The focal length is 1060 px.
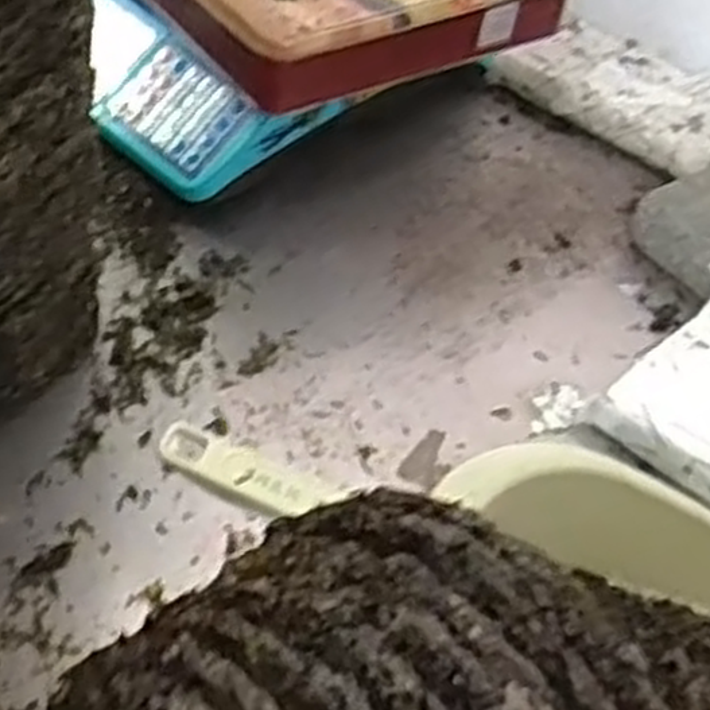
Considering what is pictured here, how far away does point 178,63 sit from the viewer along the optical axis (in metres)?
0.838

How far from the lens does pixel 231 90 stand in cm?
80.5

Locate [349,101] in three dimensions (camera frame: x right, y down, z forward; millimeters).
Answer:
(-7, -206, 854)

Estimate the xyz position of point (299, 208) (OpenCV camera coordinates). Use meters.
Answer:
(-0.047, -0.120, 0.855)

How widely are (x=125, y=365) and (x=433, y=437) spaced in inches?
8.01

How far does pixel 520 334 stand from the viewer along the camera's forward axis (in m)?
0.779

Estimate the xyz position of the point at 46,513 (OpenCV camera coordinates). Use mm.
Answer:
(-180, 92, 601)

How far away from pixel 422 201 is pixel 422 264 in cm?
8.5

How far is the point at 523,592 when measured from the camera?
1.301 feet

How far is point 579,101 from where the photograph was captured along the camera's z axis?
969 millimetres

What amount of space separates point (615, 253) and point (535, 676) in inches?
21.32

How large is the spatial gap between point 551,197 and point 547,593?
0.555 metres

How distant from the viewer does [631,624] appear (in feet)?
1.977

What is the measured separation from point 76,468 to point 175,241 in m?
0.233

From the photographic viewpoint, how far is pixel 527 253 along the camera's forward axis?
84.5cm

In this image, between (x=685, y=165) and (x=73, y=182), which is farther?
(x=685, y=165)

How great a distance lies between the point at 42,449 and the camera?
63.4 centimetres

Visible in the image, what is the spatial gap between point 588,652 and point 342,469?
29.0 cm

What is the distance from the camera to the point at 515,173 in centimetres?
92.1
